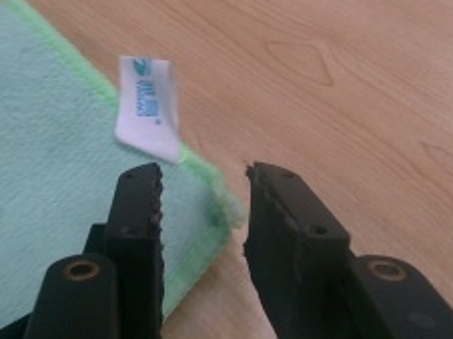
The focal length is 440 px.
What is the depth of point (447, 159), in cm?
14.9
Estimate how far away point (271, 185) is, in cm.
9.0
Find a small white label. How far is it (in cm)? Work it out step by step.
Location: (149, 123)
Edges: (121, 109), (175, 109)
Size in pixels = 175 - 121 = 54 px
Actual size ~ 2.0 cm
Depth = focal length * actual size / size in pixels = 440 * 2.0 / 54 = 16.3 cm
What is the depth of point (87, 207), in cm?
13.3
